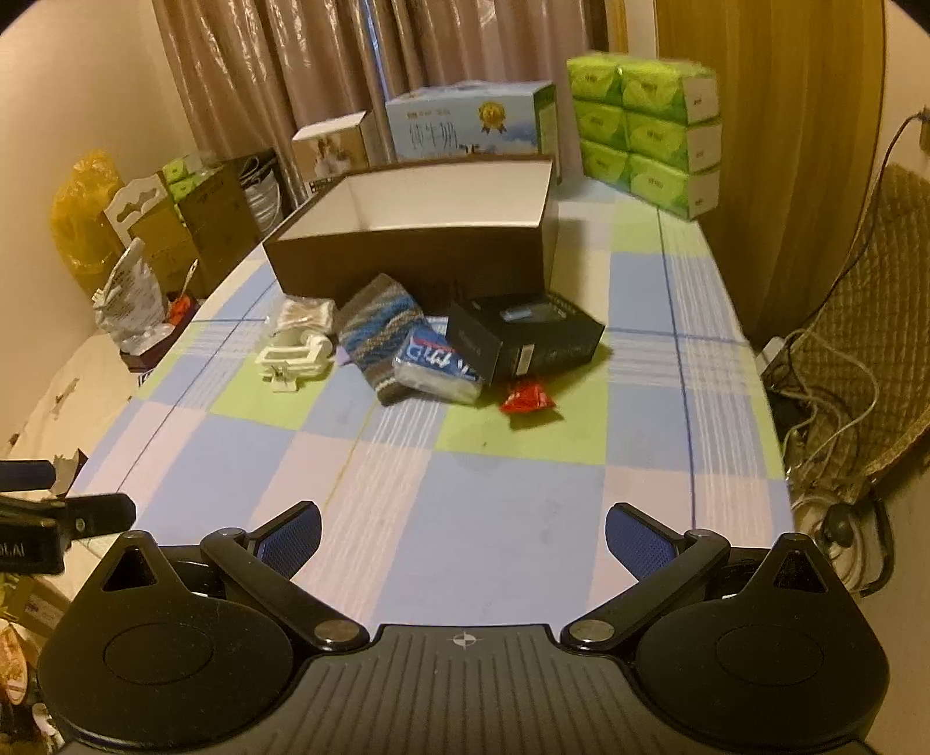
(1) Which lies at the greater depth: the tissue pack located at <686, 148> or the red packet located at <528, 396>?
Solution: the tissue pack
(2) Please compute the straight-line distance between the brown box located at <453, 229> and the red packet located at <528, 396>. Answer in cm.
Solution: 18.5 cm
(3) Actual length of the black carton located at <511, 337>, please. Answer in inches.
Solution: 5.7 in
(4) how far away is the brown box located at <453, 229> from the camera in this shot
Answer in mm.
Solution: 410 mm
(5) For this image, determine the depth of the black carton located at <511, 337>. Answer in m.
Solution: 0.349 m
